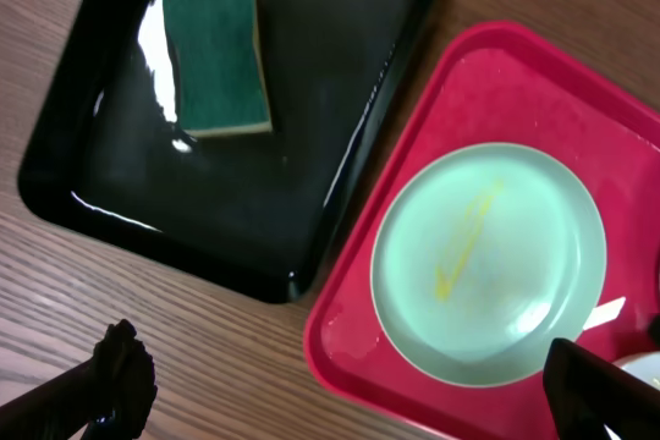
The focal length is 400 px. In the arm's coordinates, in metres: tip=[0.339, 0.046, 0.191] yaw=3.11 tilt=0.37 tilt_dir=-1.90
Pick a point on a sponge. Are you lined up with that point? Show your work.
Sponge: pixel (209, 25)
Going straight down, the gripper lands at: (316, 239)
Offset right in the image ≈ -0.066 m
Offset up in the image ≈ 0.136 m
Image right, in the arm's axes = (cos(yaw), sin(yaw)) = (cos(3.11), sin(3.11)) = (-1.000, 0.032)
Image up, in the arm's axes = (-sin(yaw), cos(yaw)) = (-0.032, -1.000)
Move = offset right × image right + offset up × image up = -0.066 × (-1.000, 0.032) + 0.136 × (-0.032, -1.000) = (0.062, -0.138) m
Goal = tip + move = (0.339, 0.046) + (0.062, -0.138) = (0.401, -0.092) m
Length of the move = √(0.062² + (-0.138)²) = 0.151 m
Lined up (within 0.02 m)? 0.151 ≥ 0.02, so no
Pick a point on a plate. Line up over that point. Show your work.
Plate: pixel (489, 254)
Going straight down, the gripper lands at: (316, 239)
Offset right in the image ≈ 0.135 m
Offset up in the image ≈ -0.015 m
Image right, in the arm's axes = (cos(yaw), sin(yaw)) = (cos(3.11), sin(3.11)) = (-1.000, 0.032)
Image up, in the arm's axes = (-sin(yaw), cos(yaw)) = (-0.032, -1.000)
Move = offset right × image right + offset up × image up = 0.135 × (-1.000, 0.032) + (-0.015) × (-0.032, -1.000) = (-0.135, 0.019) m
Goal = tip + move = (0.339, 0.046) + (-0.135, 0.019) = (0.204, 0.065) m
Length of the move = √((-0.135)² + 0.019²) = 0.136 m
Already lined up (within 0.02 m)? 0.136 ≥ 0.02, so no
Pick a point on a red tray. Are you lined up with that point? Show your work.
Red tray: pixel (511, 92)
Going straight down, the gripper lands at: (316, 239)
Offset right in the image ≈ 0.146 m
Offset up in the image ≈ 0.110 m
Image right, in the arm's axes = (cos(yaw), sin(yaw)) = (cos(3.11), sin(3.11)) = (-1.000, 0.032)
Image up, in the arm's axes = (-sin(yaw), cos(yaw)) = (-0.032, -1.000)
Move = offset right × image right + offset up × image up = 0.146 × (-1.000, 0.032) + 0.110 × (-0.032, -1.000) = (-0.150, -0.105) m
Goal = tip + move = (0.339, 0.046) + (-0.150, -0.105) = (0.189, -0.059) m
Length of the move = √((-0.150)² + (-0.105)²) = 0.183 m
Lined up (within 0.02 m)? 0.183 ≥ 0.02, so no
